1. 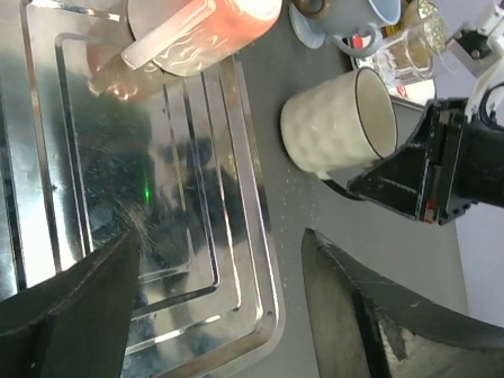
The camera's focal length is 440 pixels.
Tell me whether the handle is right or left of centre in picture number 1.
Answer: left
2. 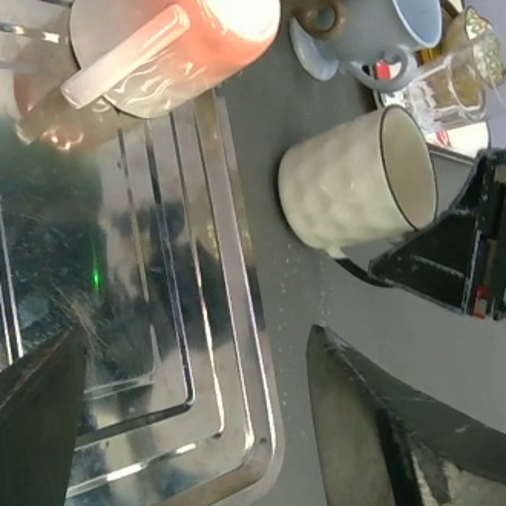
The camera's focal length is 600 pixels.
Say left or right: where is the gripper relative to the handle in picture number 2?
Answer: right
